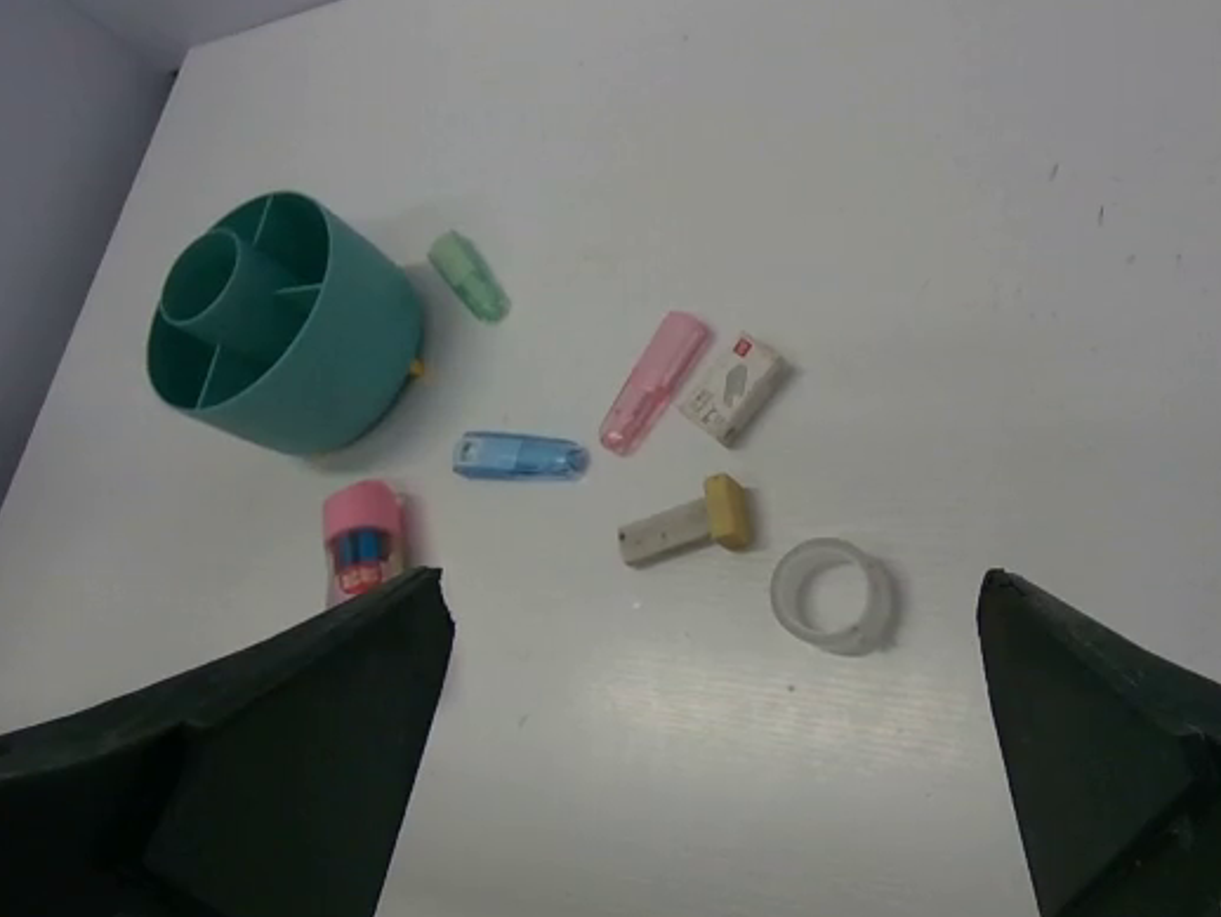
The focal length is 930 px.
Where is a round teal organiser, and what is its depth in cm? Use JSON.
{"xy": [288, 326], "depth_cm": 53.1}
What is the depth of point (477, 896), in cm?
44.8
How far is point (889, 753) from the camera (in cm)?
39.3
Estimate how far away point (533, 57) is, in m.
0.66
